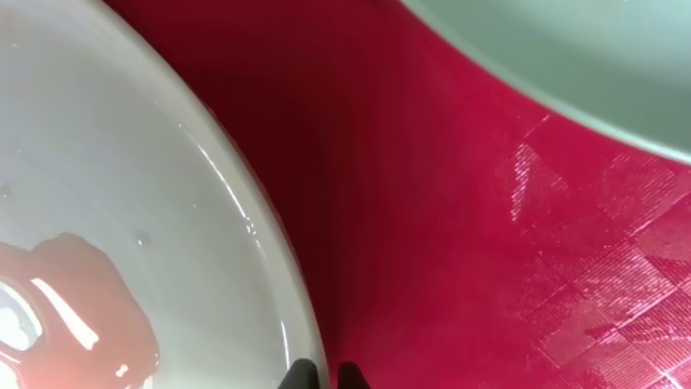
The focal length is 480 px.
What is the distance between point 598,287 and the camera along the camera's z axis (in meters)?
0.09

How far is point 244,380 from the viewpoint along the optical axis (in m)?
0.10

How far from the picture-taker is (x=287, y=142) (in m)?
0.09

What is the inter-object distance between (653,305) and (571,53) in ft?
0.16

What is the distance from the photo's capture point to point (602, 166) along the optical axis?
0.09 m

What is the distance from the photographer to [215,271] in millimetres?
97

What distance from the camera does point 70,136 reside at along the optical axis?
0.10 meters

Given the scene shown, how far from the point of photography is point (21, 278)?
0.352ft

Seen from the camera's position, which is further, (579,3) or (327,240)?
(327,240)

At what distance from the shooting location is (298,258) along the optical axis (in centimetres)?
9.7

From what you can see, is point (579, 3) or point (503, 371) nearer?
point (579, 3)

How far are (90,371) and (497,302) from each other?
9.4 cm

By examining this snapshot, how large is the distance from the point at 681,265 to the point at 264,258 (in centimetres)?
7.6

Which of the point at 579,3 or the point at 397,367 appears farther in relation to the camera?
the point at 397,367

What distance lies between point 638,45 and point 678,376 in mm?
62

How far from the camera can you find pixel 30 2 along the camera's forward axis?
88mm

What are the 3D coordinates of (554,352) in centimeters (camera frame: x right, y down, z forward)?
(4.1, 3.1, 9.5)

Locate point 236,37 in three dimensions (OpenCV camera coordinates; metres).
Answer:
(-0.021, -0.030, 0.091)

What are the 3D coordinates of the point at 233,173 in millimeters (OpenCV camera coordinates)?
(-21, -4, 91)

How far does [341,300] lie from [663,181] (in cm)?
6.3
